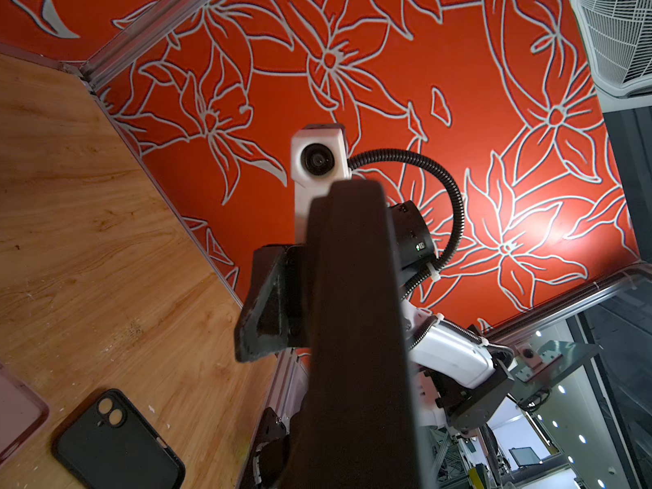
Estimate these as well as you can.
Q: How far into the scene is point [435, 154], counting from the camera? (Unit: centimetres) Tell me briefly.
A: Estimated at 62.6 cm.
Q: how far apart point [244, 100] and point [110, 103]
(Unit: centimetres) Answer in a sentence.
A: It comes to 30.9 cm.
Q: Between point [199, 178] and point [237, 273], how far is it? (Unit: centimetres) Tell me briefly.
A: 24.5 cm
Q: For this image, determine the depth of point [110, 103]. (Unit: centimetres) Tell me briefly.
A: Looks like 64.5 cm.
Q: How far does the camera sit from point [607, 224]? (Unit: centimetres) Answer in a sentence.
A: Its depth is about 64.4 cm.
Q: What's the camera depth reading for point [285, 140]? (Unit: centimetres) Tell me briefly.
A: Looks like 64.2 cm.
Q: Using depth, how far is point [435, 154] from point [285, 140]? (Unit: centimetres) Tell me briefly.
A: Straight line: 35.1 cm.
